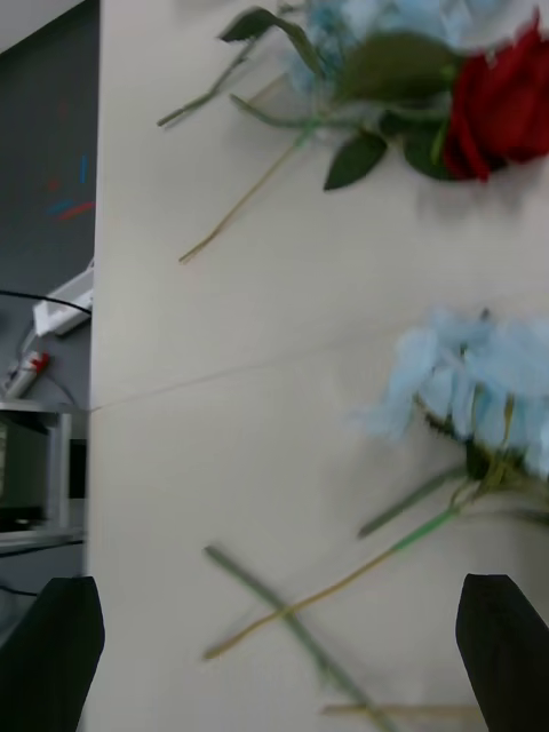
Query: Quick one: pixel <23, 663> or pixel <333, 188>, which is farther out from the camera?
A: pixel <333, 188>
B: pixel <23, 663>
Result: A
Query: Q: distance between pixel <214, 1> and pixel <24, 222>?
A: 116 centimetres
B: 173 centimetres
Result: B
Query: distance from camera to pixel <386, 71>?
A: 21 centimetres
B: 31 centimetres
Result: B
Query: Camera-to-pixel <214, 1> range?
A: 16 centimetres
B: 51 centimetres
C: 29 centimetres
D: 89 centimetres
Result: B
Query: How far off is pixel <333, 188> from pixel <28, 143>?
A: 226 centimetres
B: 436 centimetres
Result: A
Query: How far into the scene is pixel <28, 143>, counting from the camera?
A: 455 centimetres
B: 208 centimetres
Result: B
